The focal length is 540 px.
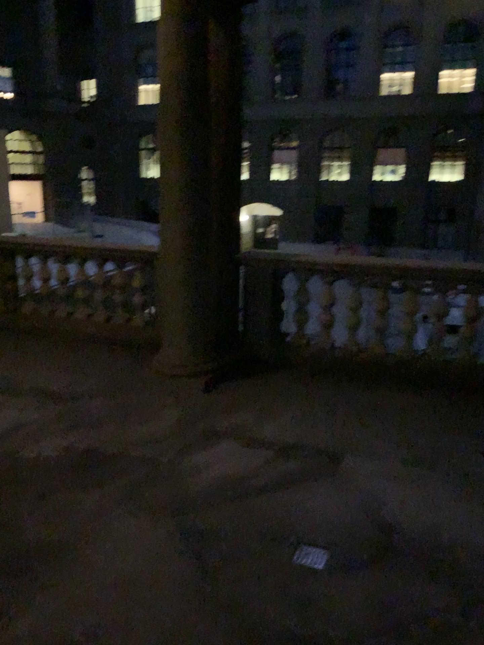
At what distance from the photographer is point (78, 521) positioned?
2596mm

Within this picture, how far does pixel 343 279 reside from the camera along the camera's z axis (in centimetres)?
446

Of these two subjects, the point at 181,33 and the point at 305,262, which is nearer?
the point at 181,33

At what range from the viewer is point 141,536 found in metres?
2.50

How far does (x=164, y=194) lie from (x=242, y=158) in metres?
0.86

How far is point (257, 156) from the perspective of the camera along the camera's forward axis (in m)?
4.67

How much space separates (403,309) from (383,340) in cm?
31

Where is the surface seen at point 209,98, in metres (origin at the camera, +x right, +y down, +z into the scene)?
(-0.23, -1.56, 3.84)

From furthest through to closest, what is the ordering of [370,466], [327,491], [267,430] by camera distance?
[267,430] > [370,466] > [327,491]

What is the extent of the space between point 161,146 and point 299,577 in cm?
300

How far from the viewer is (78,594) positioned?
2.13 m

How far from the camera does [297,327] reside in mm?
4707

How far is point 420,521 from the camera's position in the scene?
2.64 meters

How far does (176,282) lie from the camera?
13.7 ft

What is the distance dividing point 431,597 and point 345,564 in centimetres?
36

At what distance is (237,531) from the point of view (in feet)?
8.36

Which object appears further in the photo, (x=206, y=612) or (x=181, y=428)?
(x=181, y=428)

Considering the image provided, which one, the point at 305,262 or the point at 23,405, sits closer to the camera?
the point at 23,405

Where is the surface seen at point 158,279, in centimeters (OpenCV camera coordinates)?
(-64, -28, 418)

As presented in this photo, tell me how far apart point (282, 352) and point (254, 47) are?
2584mm

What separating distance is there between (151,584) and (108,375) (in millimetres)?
2611

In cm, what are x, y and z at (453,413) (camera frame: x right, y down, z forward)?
(153, 70, 384)

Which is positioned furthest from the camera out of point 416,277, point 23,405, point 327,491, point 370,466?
point 416,277
